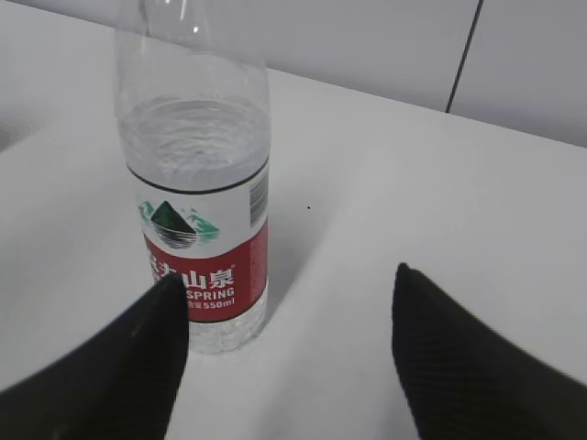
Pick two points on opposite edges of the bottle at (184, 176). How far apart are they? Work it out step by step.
True size ≈ 5.5 cm
Edges: (134, 176), (268, 176)
Size in the image = 268 - 134 = 134 px
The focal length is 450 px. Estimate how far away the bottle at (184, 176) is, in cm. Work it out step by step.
Depth = focal length · true size / size in the image = 450 · 5.5 / 134 = 18.5 cm
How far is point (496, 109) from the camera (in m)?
0.49
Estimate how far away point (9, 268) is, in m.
0.30
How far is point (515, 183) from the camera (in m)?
0.40
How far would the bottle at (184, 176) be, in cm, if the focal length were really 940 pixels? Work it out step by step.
Depth = focal length · true size / size in the image = 940 · 5.5 / 134 = 38.6 cm
